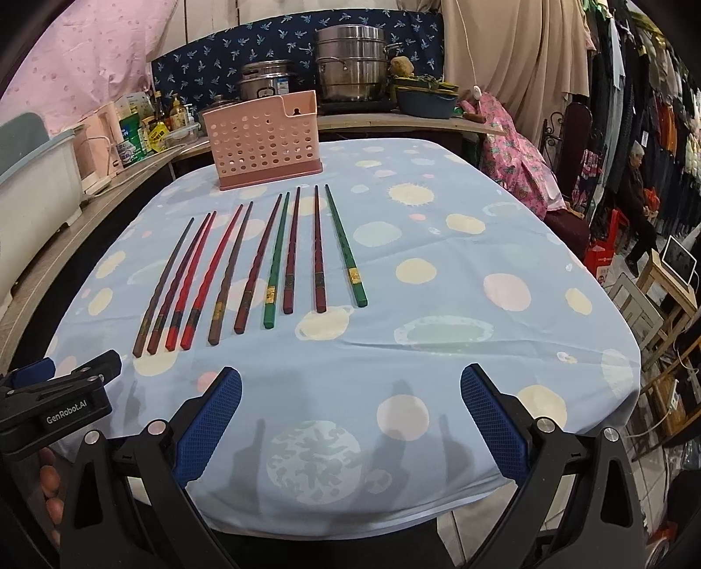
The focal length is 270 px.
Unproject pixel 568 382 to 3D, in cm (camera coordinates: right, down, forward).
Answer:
(15.5, 6.3, 14.1)

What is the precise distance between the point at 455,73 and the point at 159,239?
4.437ft

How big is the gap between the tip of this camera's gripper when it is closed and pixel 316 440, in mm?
50

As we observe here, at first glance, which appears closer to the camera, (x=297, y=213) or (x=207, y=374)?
(x=207, y=374)

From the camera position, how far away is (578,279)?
21.3 cm

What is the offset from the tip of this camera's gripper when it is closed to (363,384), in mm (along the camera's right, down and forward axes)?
(6, 19, 32)

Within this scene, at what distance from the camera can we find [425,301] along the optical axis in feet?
0.679

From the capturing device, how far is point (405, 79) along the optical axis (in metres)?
0.699

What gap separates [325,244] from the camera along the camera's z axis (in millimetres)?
270

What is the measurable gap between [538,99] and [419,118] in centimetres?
79.3

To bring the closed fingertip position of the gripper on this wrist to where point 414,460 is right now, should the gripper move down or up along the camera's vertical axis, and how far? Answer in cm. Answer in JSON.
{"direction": "down", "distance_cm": 5.3}

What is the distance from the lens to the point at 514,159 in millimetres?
816

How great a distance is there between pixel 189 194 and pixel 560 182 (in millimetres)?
1601

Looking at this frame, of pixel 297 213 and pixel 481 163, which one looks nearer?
pixel 297 213

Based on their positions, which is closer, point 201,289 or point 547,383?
point 547,383

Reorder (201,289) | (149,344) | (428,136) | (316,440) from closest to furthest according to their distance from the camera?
(316,440) → (149,344) → (201,289) → (428,136)

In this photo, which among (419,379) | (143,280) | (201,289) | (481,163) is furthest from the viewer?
(481,163)

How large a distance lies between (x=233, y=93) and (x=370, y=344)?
55.77 inches

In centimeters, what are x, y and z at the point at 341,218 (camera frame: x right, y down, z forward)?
(-1.3, -8.7, 30.5)

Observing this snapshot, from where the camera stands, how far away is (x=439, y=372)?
16.3cm

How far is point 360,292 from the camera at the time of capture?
8.40 inches

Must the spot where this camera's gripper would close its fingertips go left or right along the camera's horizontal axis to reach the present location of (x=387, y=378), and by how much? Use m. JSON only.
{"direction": "right", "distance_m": 0.021}

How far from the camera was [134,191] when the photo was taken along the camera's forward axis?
446 mm

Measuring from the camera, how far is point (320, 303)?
207 mm

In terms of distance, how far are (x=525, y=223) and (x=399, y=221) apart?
169 mm

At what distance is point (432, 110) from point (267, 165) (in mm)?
687

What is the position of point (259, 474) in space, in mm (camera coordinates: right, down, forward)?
(-52, 100, 120)
